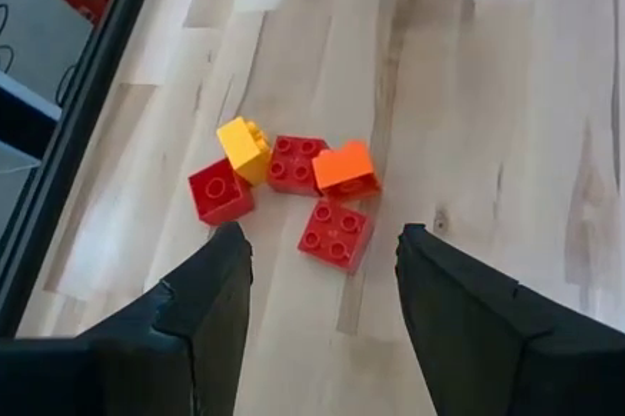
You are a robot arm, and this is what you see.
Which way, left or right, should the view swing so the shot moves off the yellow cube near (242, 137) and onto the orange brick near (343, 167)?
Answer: Right.
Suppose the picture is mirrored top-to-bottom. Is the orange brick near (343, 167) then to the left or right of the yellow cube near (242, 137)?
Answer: Right.
